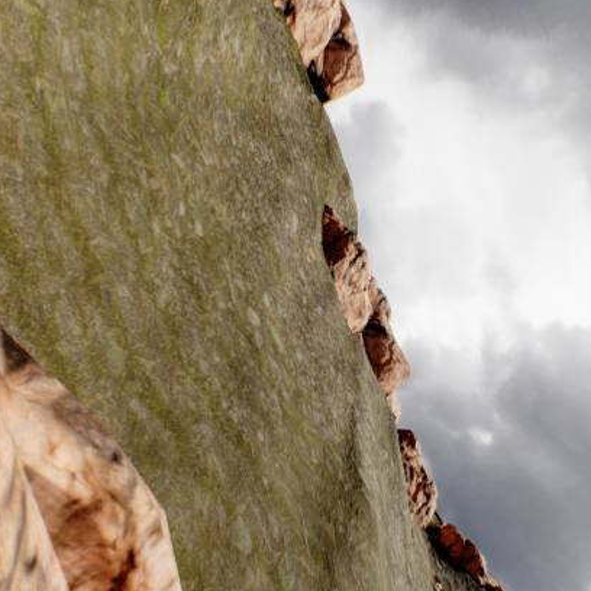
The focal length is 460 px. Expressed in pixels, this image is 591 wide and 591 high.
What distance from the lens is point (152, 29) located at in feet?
77.7

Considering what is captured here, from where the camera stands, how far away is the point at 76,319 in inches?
529

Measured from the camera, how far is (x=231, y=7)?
112 feet

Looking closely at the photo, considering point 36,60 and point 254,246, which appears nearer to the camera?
point 36,60

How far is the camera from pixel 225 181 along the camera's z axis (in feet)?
100

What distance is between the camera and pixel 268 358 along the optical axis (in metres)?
26.0

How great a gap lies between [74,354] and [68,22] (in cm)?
1141

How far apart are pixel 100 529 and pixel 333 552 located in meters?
15.7

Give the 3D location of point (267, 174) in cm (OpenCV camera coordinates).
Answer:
(-209, -984, 3920)

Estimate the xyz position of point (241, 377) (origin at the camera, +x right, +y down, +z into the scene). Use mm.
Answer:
(-2408, 3854, 21886)

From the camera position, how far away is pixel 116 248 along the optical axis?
16.9 m

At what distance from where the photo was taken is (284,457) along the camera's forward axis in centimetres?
2170

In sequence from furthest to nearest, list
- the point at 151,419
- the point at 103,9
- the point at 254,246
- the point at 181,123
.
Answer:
the point at 254,246
the point at 181,123
the point at 103,9
the point at 151,419

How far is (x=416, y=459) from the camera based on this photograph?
56855 millimetres

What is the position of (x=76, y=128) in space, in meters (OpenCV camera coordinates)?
(-7.10, -5.47, 16.68)

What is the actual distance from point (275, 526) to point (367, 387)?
29.9 metres

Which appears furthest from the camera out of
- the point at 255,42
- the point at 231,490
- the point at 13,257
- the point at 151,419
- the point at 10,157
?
the point at 255,42

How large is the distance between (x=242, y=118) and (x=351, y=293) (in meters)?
26.2

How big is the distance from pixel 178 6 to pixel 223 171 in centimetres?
886

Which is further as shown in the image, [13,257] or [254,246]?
[254,246]

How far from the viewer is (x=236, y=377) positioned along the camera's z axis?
70.4 ft

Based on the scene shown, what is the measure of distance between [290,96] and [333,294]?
26005mm
